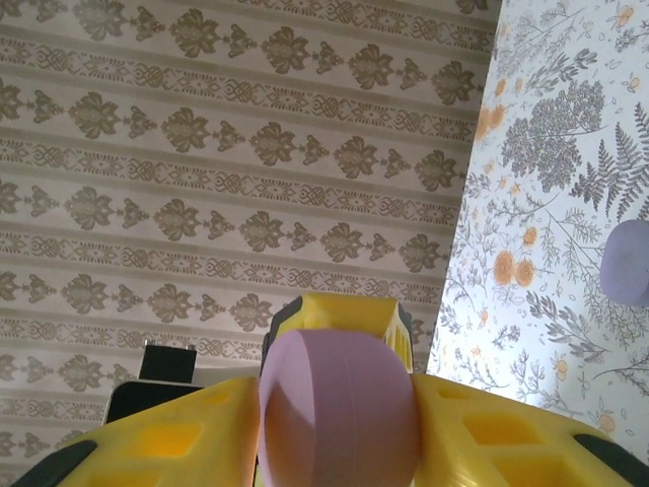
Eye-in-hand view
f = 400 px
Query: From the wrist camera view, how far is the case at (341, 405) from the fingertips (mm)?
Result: The gap is 19 mm.
